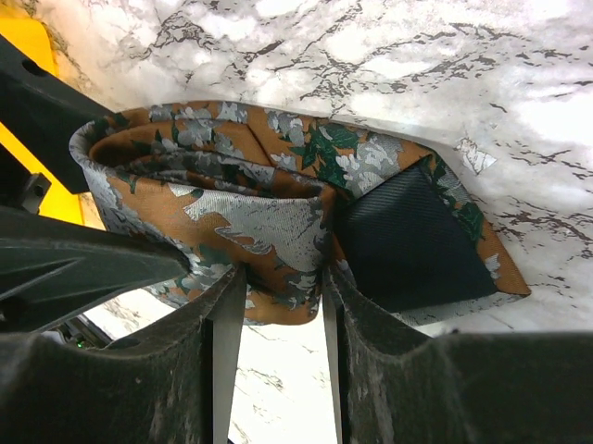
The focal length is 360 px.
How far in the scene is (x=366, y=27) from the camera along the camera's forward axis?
11.4 cm

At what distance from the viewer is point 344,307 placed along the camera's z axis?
3.78 inches

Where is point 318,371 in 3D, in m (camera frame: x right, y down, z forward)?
(0.010, 0.079, 0.196)

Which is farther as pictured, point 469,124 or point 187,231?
point 187,231

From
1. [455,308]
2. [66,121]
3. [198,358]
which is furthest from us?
[66,121]

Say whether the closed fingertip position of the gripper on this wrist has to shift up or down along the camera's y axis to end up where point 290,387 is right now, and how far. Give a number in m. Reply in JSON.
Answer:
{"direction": "down", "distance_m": 0.079}

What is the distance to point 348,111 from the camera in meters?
0.128

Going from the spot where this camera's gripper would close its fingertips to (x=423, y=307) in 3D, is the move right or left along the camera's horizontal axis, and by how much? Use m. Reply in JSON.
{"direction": "right", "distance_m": 0.051}

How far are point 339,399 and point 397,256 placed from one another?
0.183 ft

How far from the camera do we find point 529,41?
0.298 ft

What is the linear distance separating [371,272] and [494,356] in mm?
105

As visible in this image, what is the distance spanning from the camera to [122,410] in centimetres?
5.1

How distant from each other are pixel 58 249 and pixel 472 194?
138 millimetres

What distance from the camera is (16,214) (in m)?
0.118

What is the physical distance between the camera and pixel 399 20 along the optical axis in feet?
0.352

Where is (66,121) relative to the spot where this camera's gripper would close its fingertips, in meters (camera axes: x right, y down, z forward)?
(-0.097, -0.065, 0.009)

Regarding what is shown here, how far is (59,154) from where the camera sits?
0.172 m

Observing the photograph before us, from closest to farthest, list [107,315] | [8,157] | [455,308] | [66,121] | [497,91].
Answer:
[497,91] → [455,308] → [66,121] → [8,157] → [107,315]

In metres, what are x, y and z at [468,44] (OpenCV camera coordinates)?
(0.047, -0.050, 0.099)

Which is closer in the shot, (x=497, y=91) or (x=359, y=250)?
(x=497, y=91)

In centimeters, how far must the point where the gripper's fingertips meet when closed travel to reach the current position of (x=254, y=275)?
1.4

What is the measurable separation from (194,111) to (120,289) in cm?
8.1

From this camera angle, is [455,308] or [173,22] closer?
[455,308]

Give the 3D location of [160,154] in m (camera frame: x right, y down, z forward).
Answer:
(-0.060, -0.030, 0.156)

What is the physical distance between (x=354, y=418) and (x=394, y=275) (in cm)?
7.0

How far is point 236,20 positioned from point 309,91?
4.3cm

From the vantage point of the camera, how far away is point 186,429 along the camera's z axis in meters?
0.071
